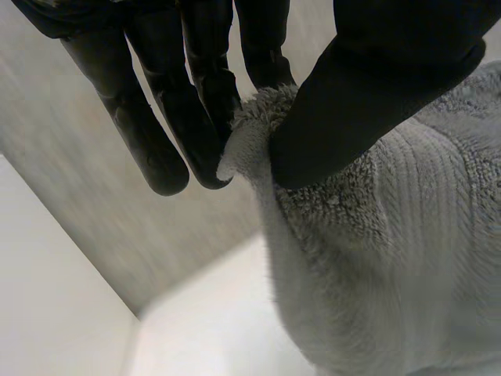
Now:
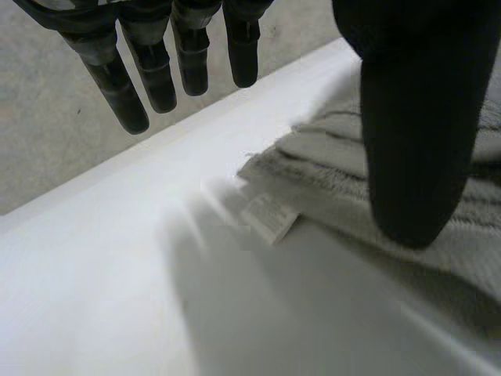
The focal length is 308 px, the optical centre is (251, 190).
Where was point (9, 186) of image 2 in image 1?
[193, 257]
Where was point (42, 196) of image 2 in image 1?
[218, 265]
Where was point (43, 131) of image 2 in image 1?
[219, 215]
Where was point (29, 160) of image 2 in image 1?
[208, 237]
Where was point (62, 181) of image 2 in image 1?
[229, 252]
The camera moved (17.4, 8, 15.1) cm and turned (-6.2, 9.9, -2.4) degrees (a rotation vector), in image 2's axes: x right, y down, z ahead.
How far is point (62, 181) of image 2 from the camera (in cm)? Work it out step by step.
Same point in image 1: (229, 252)
Lens distortion: small
Without the rotation = (229, 252) rotated by (6.2, -9.9, 2.4) degrees = (173, 217)
Shift in x = 173 - 62 = 111 px
Pixels from centre = 173 - 251 = -78 px
Depth = (focal length * move right - pixels from centre * move ahead) / shift = (308 * 17.4 - (-78) * 15.1) / 111 = (5359.2 - (-1177.8)) / 111 = 6537 / 111 = 58.9 cm
